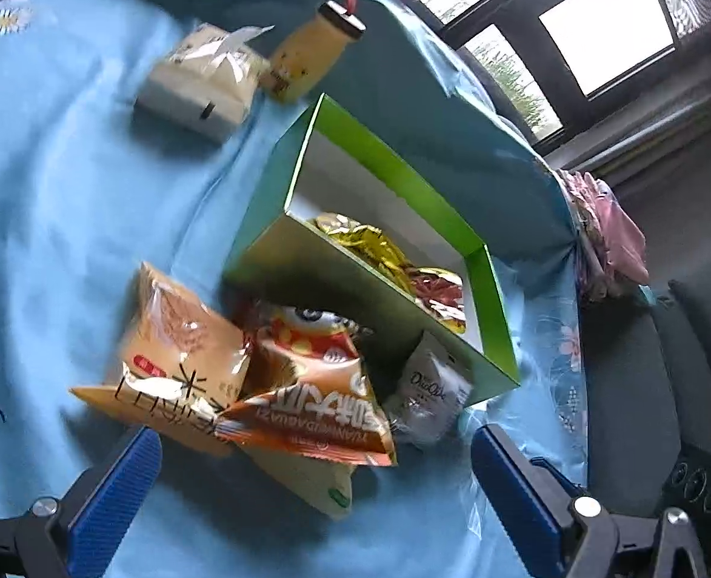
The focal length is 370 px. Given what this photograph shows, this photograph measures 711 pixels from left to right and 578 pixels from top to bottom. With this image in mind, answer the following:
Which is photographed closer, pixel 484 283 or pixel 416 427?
pixel 416 427

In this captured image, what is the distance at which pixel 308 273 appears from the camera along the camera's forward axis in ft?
0.719

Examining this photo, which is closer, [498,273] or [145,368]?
[145,368]

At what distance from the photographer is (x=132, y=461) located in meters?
0.076

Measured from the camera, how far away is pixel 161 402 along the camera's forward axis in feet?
0.442

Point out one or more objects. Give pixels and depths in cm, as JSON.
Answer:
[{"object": "yellow bottle", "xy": [304, 56], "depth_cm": 36.8}, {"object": "blue floral cloth", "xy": [16, 199], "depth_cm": 13.4}, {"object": "yellow-green pack", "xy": [319, 484], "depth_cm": 17.9}, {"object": "orange pack", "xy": [180, 362], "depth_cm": 15.3}, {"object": "red-orange pack", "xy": [319, 393], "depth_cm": 15.9}, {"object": "silver pack", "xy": [431, 393], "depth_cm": 24.5}]

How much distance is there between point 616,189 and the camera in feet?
3.900

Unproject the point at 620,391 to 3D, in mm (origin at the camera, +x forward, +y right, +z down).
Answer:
(768, 708, 245)

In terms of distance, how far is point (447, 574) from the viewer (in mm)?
229

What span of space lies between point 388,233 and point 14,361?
14.75 inches

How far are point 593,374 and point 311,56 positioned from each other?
0.948m

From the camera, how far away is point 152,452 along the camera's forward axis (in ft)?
0.288

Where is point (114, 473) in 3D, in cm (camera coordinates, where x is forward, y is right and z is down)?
(6.8, -5.8, 4.4)

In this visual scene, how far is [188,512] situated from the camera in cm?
13.9

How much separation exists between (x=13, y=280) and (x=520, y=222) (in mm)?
787

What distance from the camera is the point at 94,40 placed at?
0.227 metres

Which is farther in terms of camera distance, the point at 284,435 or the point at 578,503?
the point at 284,435

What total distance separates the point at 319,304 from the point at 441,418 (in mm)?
117
